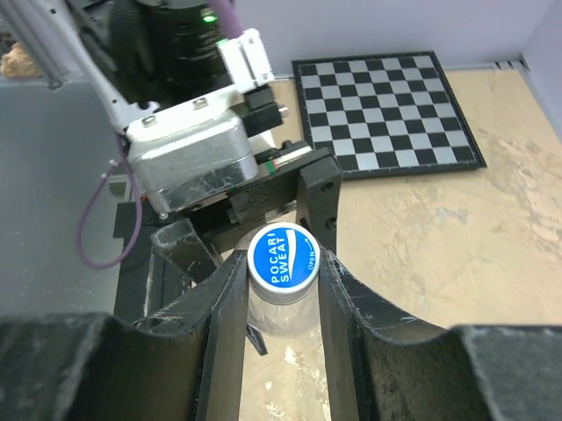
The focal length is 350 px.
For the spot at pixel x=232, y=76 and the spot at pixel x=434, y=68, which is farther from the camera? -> the spot at pixel x=434, y=68
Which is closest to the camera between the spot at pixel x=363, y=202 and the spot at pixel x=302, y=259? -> the spot at pixel x=302, y=259
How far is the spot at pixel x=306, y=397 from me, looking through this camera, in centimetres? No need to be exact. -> 45 cm
